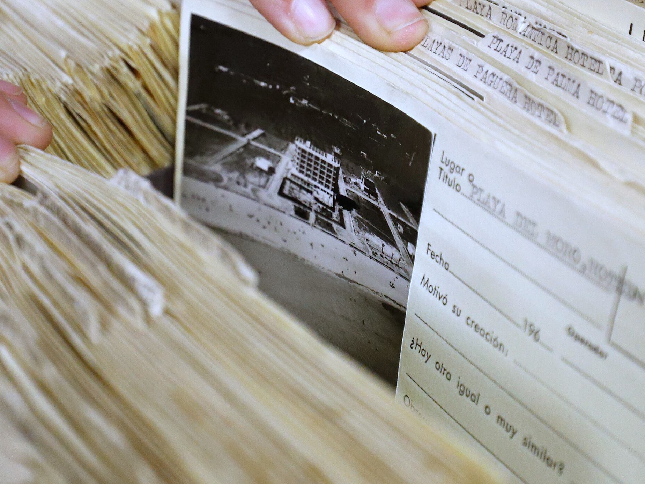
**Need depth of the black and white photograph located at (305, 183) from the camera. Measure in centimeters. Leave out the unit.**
44.0

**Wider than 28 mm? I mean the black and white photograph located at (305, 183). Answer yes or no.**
yes

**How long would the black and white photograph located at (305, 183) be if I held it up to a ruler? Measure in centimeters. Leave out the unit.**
12.0

